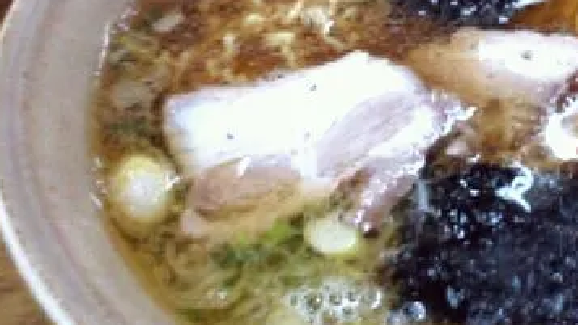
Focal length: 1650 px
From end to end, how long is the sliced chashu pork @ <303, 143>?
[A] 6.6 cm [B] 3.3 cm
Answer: A
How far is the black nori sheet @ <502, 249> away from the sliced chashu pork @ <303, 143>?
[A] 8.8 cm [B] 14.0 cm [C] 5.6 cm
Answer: C
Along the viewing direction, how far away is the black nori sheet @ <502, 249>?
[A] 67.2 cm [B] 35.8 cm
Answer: B
